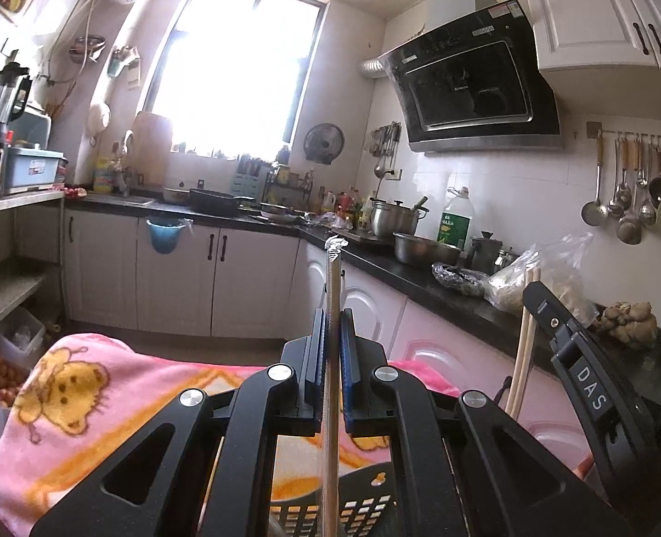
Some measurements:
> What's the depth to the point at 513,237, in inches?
About 38.1 in
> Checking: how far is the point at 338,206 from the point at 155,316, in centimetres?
About 128.9 cm
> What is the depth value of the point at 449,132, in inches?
About 45.9 in
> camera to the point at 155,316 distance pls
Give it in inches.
About 48.1 in
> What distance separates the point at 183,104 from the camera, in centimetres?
About 150.1 cm
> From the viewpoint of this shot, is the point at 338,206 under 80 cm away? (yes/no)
No
